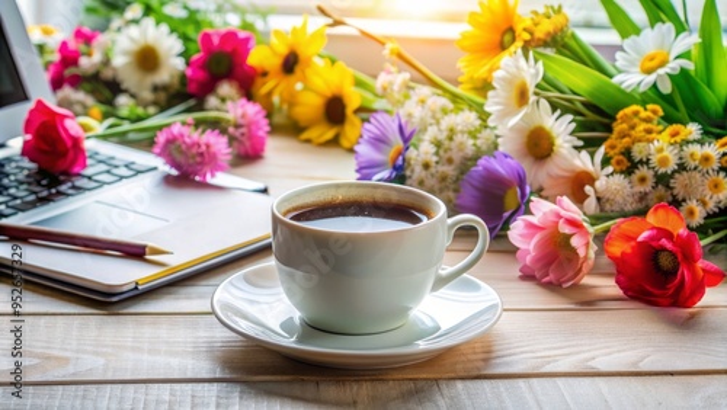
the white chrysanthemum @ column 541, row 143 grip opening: 2.2 inches
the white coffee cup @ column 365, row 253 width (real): 3.1 inches
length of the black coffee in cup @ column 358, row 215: 3.0 inches
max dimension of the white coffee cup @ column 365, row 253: 4.3 inches
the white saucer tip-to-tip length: 5.7 inches
